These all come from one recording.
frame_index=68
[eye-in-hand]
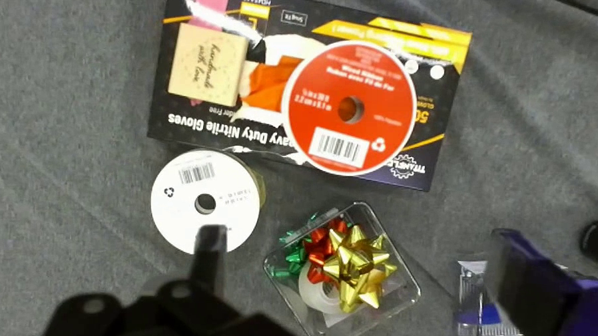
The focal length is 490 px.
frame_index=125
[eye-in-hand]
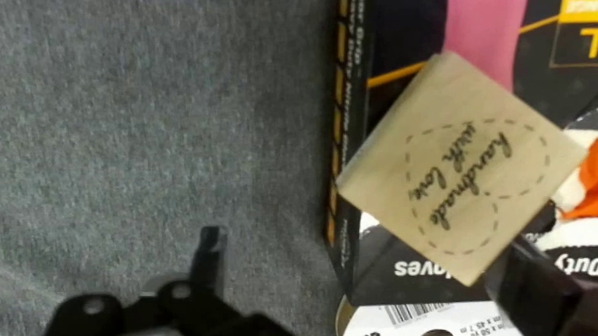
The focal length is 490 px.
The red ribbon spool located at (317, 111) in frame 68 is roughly 9.8 cm across.
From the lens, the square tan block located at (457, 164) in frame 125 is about 15.4 cm away.
